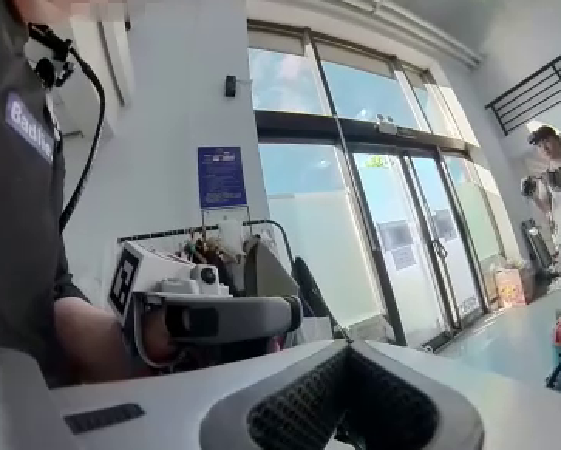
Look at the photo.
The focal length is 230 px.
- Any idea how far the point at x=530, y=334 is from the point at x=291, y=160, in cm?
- Roughly 299.9 cm.
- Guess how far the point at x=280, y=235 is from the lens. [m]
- 1.496 m or so.
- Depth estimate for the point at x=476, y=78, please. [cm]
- That's 337.5 cm.
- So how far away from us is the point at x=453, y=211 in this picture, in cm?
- Depth: 255.6 cm.
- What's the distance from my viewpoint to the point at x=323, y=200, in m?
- Looks like 2.234 m.
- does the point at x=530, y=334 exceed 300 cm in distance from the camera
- no
